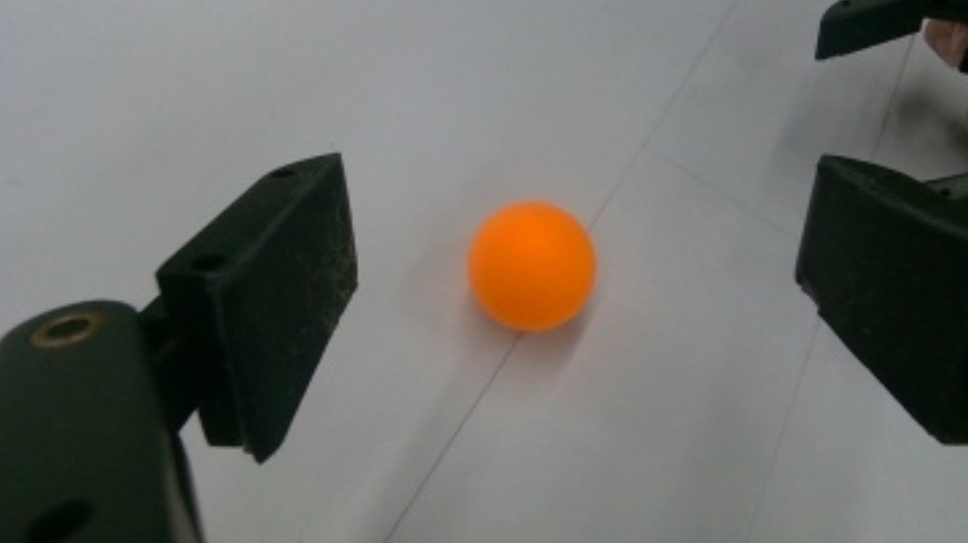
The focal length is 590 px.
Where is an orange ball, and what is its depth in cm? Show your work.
Location: (531, 267)
Endpoints: (466, 267), (595, 267)
Apparent span = 595 - 466 = 129 px
Real span ≈ 3.9 cm
Depth = focal length * real span / apparent span = 590 * 3.9 / 129 = 17.8 cm
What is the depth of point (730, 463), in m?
0.188
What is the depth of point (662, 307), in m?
0.210
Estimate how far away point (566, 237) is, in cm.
17.2
